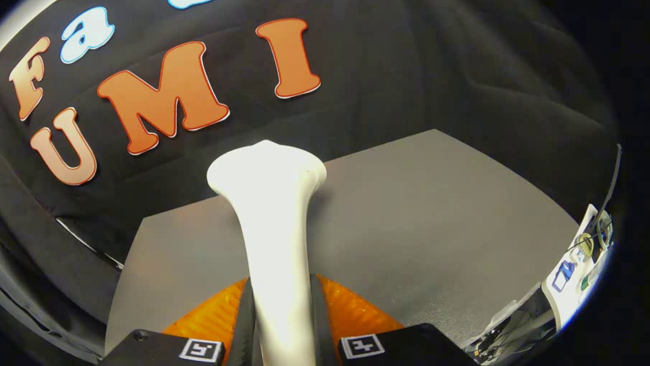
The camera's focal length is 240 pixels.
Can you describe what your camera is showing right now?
I'm looking past my gripper at a pale, flared-top object held upright over a grey table, with cut-out letters on a dark cloth backdrop behind it.
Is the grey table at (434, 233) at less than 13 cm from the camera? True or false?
false
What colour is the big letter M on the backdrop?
Orange
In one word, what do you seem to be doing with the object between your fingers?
Holding
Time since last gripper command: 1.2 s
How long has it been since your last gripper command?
It has been 1.2 seconds since my last gripper command.
